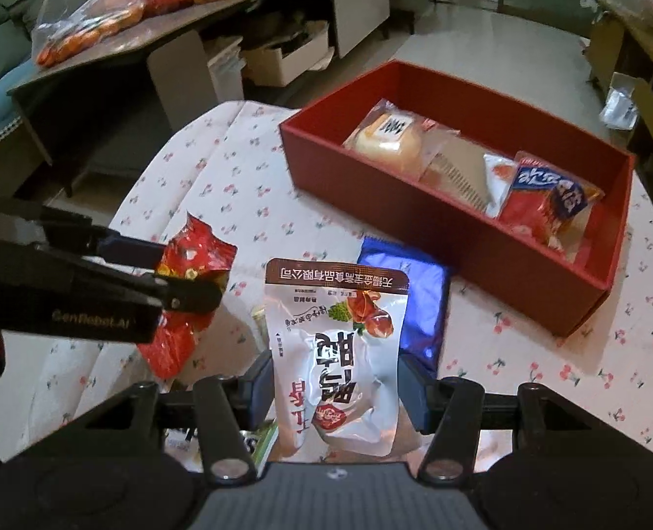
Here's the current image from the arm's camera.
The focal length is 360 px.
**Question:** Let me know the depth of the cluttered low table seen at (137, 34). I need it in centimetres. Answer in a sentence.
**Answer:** The estimated depth of the cluttered low table seen at (137, 34) from the camera is 46.8 centimetres.

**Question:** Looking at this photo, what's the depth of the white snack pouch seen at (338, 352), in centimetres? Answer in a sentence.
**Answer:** Relative to the camera, the white snack pouch seen at (338, 352) sits at a depth of 14.1 centimetres.

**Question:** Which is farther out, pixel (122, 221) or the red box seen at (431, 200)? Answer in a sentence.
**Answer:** Looking at pixel (122, 221) and the red box seen at (431, 200), the one further back is pixel (122, 221).

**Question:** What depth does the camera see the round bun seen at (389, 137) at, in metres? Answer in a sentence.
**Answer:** From the viewpoint of this photo, the round bun seen at (389, 137) is 0.270 metres away.

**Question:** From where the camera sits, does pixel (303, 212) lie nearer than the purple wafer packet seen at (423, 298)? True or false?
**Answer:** false

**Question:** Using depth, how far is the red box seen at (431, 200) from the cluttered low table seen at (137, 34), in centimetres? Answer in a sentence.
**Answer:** The direct distance between the red box seen at (431, 200) and the cluttered low table seen at (137, 34) works out to 57.7 centimetres.

